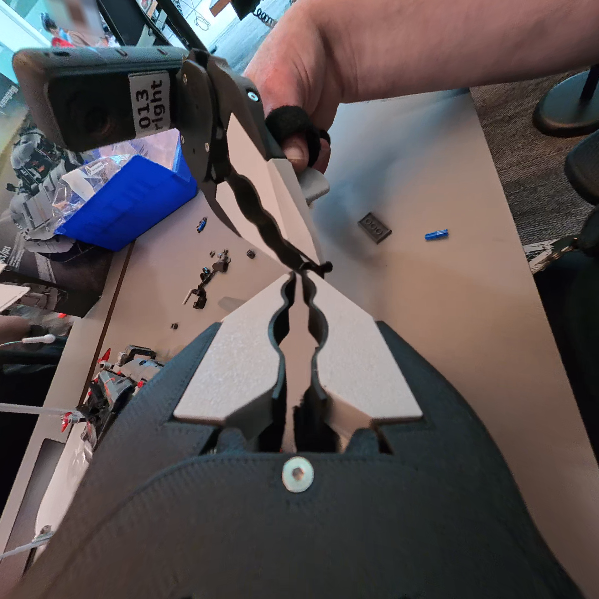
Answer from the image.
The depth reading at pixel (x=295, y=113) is 15.3 cm.
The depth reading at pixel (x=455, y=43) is 17.8 cm.
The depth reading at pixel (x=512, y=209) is 84.7 cm.
